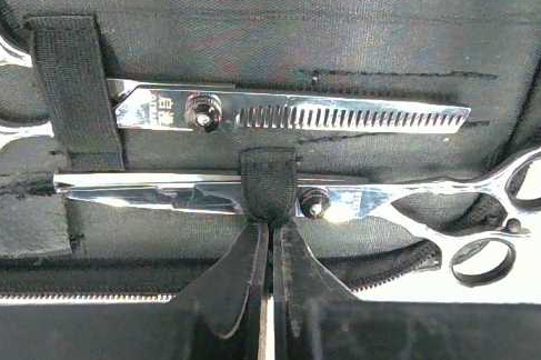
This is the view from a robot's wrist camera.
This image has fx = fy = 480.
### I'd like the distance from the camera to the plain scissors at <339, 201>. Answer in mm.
142 millimeters

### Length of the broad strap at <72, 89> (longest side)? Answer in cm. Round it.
4 centimeters

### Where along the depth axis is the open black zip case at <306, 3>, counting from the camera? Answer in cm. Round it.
11 centimeters

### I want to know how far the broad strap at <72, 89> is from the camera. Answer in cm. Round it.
12 centimeters

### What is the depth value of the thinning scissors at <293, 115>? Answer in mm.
127 millimeters

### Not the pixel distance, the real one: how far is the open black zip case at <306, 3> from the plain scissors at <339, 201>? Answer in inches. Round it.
2 inches

